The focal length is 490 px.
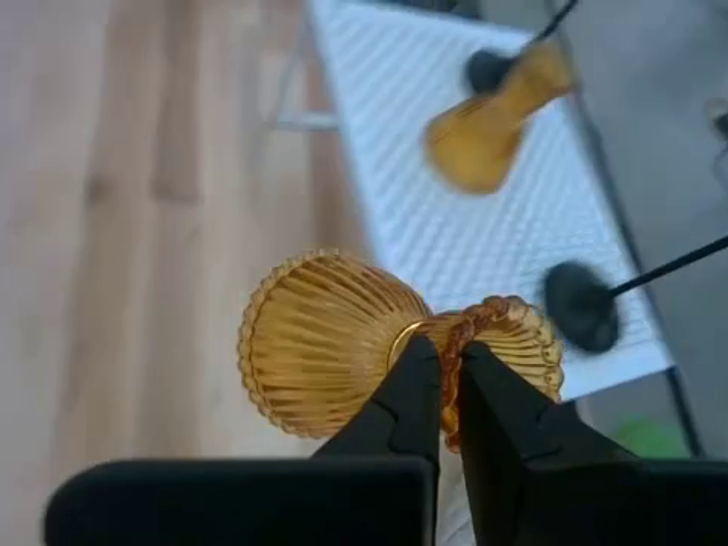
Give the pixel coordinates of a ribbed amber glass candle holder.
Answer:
[331, 348]

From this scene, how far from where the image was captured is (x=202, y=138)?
1.438 ft

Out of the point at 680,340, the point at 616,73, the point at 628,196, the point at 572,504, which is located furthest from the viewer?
the point at 616,73

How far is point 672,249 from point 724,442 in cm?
84.0

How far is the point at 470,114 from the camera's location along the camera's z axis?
1.046 ft

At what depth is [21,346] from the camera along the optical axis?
1.081 feet

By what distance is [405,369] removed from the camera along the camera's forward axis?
84mm

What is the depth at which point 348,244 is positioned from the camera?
45.2cm

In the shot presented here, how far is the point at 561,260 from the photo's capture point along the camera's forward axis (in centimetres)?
35.3

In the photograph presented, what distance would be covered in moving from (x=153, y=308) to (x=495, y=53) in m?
0.336

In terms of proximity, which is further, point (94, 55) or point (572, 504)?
point (94, 55)

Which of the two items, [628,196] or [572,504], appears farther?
[628,196]

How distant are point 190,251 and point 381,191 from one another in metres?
0.172

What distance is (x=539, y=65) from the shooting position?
27.4 cm

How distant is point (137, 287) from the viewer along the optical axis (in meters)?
0.370

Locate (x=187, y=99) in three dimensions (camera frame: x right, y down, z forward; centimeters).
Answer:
(-15.6, -15.4, 44.8)

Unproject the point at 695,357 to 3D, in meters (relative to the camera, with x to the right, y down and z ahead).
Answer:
(1.340, 0.341, 1.881)

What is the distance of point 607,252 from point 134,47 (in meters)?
0.441
